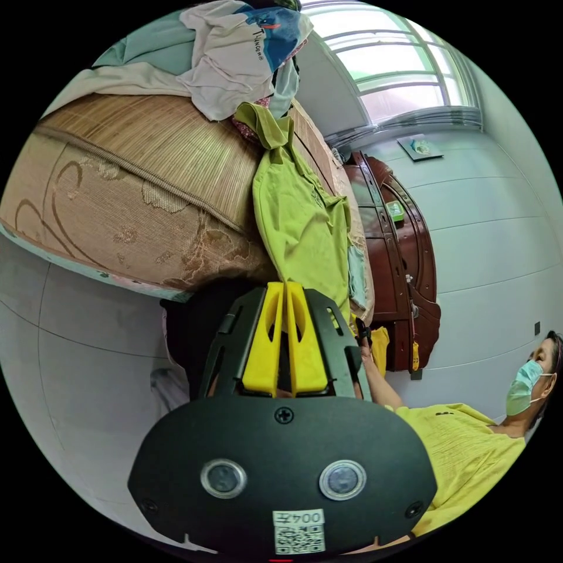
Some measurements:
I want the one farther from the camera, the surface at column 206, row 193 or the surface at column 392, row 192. The surface at column 392, row 192
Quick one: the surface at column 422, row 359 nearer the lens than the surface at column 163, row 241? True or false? False
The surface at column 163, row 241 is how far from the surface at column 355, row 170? ~2785 mm
